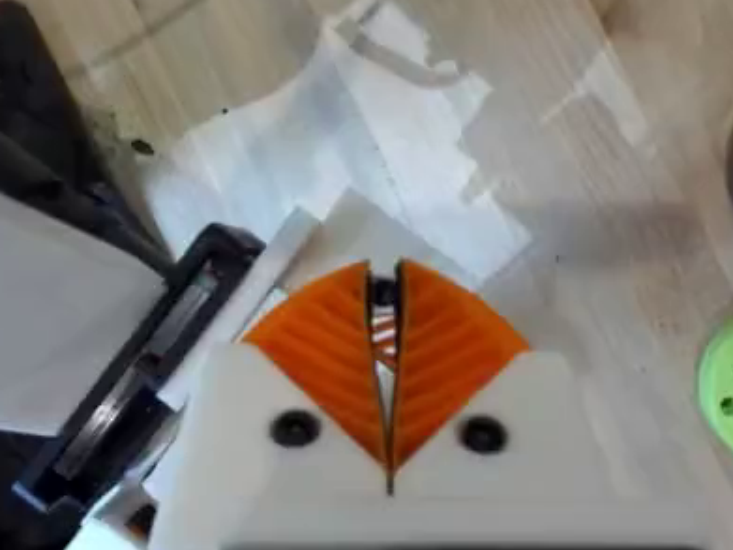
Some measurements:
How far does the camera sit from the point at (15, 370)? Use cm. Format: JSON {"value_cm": 17.7}
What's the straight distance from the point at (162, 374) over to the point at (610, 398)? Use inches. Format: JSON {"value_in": 10.5}
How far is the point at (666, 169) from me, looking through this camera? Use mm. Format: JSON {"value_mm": 367}
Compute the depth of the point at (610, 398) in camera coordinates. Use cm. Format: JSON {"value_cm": 38.3}
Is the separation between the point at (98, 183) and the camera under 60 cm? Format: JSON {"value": true}
